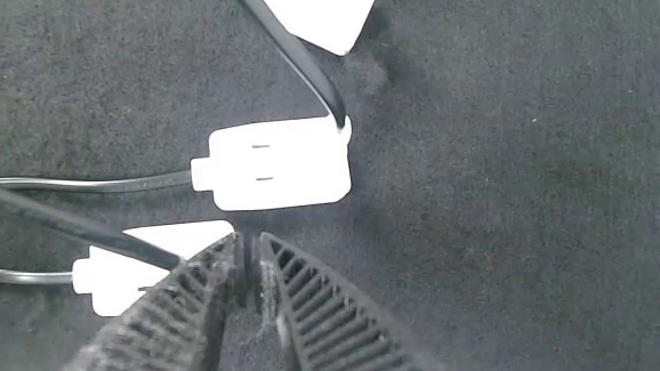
Does a 0.07 m opening suffice to grasp the white outlet socket across its width? Answer in JSON.
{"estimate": true}
What's the end-to-end length of the white outlet socket? Report lengths in m. Round it. Answer in JSON.
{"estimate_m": 0.06}
